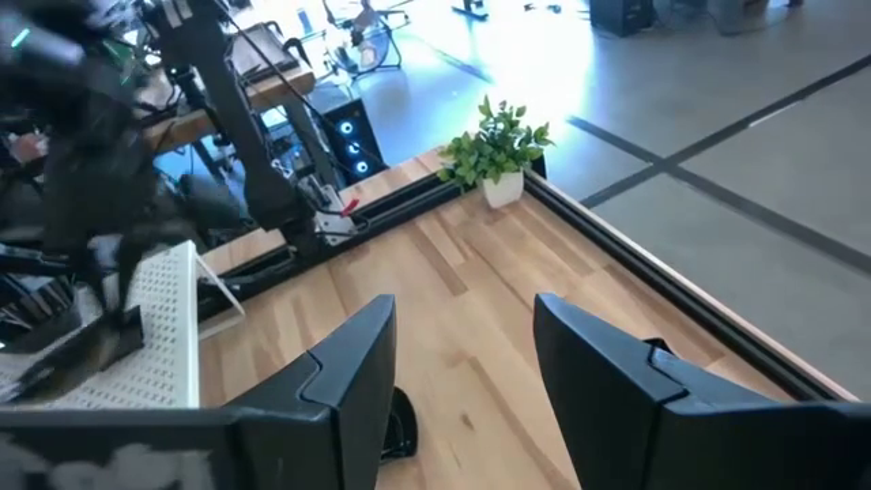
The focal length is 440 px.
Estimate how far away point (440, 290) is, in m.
0.627
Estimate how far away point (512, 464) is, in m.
0.431
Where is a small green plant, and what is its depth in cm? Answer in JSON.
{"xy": [491, 154], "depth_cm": 64.5}
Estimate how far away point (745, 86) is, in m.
2.379
